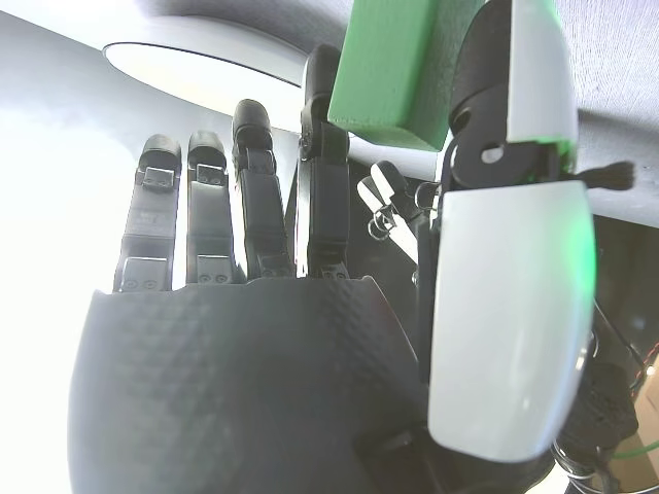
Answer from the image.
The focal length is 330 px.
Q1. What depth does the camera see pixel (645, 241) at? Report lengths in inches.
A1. 22.6 in

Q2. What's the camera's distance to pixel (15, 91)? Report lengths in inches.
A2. 10.9 in

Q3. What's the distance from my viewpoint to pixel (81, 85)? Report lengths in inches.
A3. 12.3 in

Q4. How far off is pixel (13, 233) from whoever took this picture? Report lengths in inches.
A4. 12.4 in

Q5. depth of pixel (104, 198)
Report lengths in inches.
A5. 14.3 in

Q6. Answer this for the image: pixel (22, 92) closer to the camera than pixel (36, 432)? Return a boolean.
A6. true

